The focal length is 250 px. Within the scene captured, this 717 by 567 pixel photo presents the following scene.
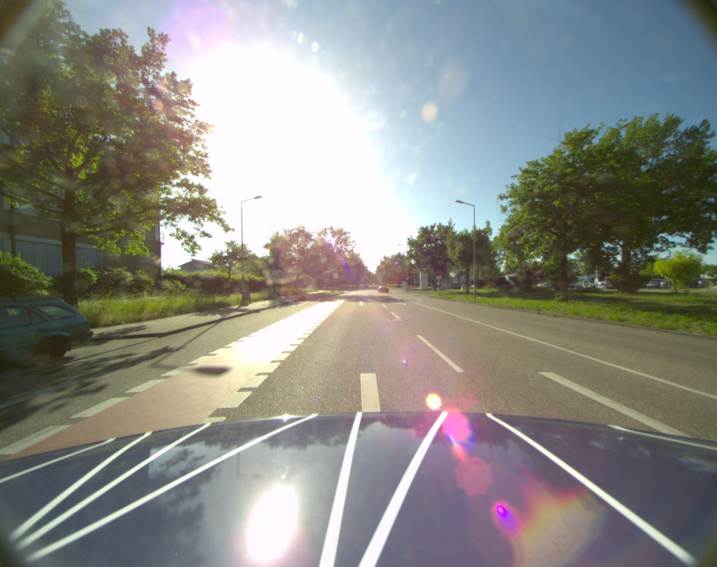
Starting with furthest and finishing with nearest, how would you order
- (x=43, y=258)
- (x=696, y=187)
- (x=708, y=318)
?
1. (x=43, y=258)
2. (x=696, y=187)
3. (x=708, y=318)

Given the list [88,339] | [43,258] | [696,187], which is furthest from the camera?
[43,258]

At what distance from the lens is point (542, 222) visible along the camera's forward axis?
13378 millimetres

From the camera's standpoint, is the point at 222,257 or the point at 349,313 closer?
the point at 349,313

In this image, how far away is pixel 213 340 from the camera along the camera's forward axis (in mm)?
8183

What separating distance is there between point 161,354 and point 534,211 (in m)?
17.6

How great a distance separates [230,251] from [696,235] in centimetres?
3238

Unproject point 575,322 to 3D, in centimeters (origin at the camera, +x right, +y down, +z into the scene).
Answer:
(949, 161, 1109)

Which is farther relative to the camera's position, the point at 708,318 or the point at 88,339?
the point at 708,318

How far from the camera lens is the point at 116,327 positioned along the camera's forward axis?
10.1m

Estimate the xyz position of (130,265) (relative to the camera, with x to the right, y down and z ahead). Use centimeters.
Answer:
(-2008, -184, 2207)

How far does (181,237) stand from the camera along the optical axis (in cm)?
1495

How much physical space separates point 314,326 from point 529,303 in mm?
15001

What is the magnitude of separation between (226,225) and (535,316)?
1802 centimetres

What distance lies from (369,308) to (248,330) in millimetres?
8324

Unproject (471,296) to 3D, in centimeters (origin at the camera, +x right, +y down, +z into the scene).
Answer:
(1114, 105, 2522)

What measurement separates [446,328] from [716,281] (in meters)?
19.1

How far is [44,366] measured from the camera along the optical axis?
17.8 feet

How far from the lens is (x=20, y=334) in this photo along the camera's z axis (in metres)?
5.09

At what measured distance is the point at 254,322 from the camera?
11902mm

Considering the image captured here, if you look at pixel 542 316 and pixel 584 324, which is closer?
pixel 584 324

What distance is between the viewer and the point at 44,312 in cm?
551

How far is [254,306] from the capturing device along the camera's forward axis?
19244 mm
